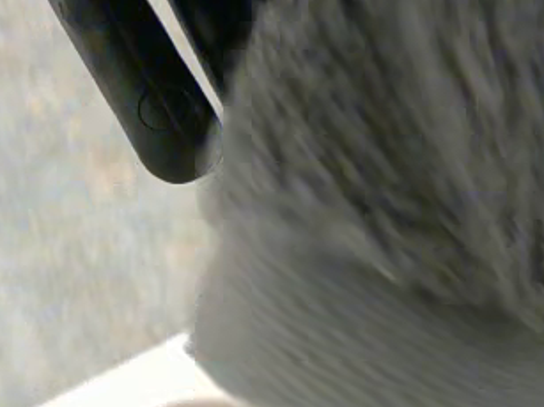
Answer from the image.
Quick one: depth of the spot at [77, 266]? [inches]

about 23 in

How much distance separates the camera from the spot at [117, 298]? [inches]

about 23 in

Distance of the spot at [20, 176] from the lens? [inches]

about 22 in

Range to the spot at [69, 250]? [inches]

about 23 in

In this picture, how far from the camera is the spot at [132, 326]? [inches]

about 24 in

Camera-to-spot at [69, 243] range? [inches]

about 23 in

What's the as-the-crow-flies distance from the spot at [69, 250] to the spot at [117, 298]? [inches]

about 2 in

